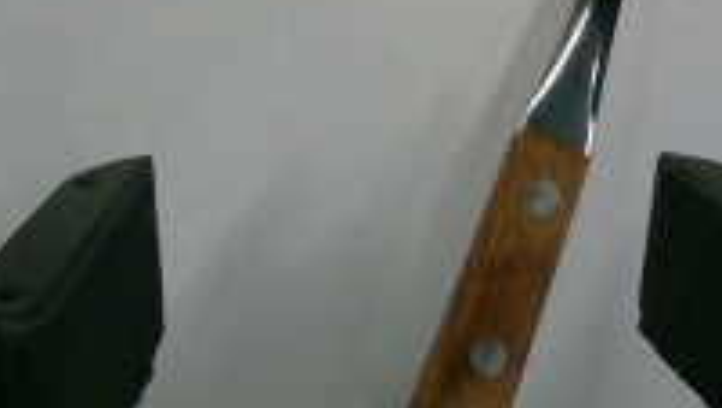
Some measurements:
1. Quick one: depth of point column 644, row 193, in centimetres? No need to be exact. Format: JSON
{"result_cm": 14}
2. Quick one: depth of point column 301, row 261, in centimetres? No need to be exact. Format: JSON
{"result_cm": 14}
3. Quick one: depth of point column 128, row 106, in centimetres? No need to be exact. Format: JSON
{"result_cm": 14}
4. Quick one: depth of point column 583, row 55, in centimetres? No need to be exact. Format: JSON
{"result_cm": 14}
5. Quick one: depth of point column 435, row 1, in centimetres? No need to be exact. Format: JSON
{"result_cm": 15}
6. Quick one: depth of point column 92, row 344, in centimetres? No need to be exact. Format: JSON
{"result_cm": 7}
